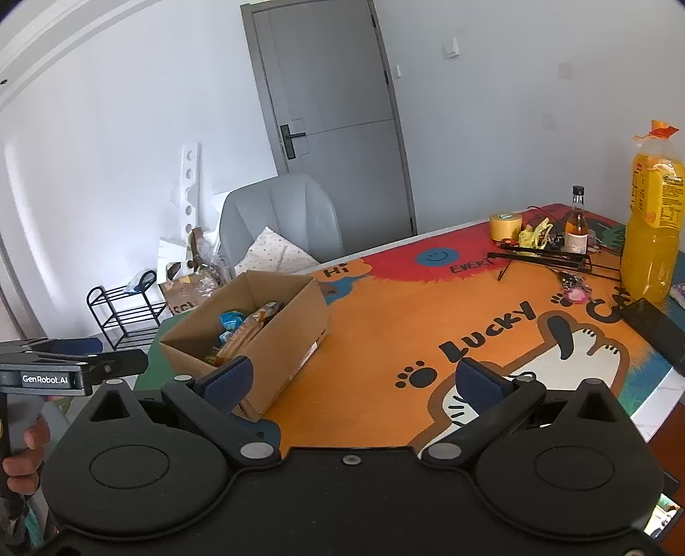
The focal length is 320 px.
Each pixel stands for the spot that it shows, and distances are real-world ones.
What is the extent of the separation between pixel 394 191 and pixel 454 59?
1.158m

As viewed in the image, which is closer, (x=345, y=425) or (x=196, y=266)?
(x=345, y=425)

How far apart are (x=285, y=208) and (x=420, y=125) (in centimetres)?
105.3

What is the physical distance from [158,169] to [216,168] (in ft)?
1.365

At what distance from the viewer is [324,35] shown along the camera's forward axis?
1648 mm

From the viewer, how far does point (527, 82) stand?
0.821m

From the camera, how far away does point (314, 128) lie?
6.293ft

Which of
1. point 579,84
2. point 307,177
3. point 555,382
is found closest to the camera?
point 555,382

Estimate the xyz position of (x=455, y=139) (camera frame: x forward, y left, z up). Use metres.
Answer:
(1.438, -0.516, 0.717)

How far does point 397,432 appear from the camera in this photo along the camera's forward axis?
0.321 metres

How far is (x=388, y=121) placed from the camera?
2003mm

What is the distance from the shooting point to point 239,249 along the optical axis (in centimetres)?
120.0

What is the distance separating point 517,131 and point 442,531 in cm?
128.2

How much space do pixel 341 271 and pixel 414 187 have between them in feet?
5.436

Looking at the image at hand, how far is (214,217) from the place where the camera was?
6.404ft

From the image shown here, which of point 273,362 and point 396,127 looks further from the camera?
point 396,127

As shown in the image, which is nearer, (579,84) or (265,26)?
(579,84)

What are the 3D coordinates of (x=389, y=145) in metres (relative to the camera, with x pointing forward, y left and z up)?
(2.078, -0.255, 0.954)

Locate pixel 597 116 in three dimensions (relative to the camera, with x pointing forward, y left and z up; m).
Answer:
(0.609, -0.692, 0.467)

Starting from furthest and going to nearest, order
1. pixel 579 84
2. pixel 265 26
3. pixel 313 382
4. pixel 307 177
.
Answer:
1. pixel 265 26
2. pixel 307 177
3. pixel 579 84
4. pixel 313 382

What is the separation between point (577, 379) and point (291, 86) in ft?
6.928

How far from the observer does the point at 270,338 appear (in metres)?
0.379

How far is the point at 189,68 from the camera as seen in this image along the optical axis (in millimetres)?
1521
